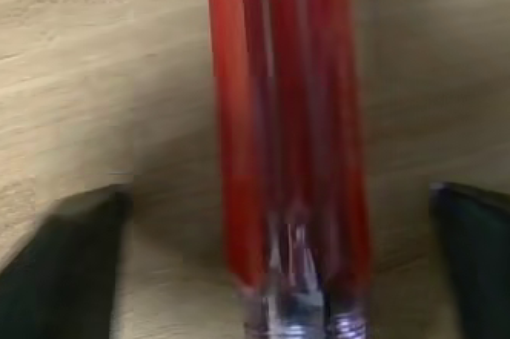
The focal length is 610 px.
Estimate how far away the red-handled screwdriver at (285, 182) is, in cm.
9.6
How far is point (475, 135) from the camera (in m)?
0.11
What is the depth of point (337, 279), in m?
0.09
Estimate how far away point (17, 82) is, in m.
0.12
